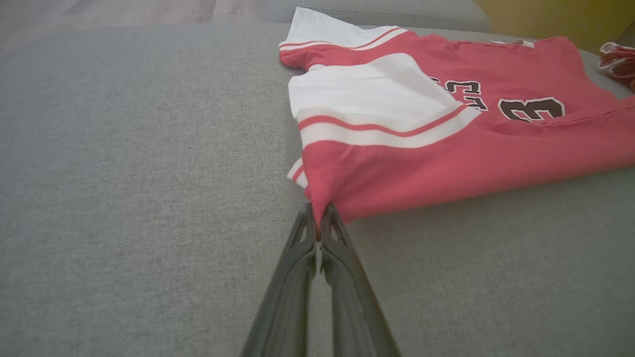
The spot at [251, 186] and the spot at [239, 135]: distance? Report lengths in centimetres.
Roughly 4.7 cm in a straight line.
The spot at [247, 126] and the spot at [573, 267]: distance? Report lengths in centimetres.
Roughly 25.6 cm in a straight line.
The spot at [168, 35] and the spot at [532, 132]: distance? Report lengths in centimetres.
Roughly 38.6 cm in a straight line.
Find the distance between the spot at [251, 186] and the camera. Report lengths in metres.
Approximately 0.160 m.
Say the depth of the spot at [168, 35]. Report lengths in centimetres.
The depth is 27.5 cm.
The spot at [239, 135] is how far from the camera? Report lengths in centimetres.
Close to 18.3 cm.
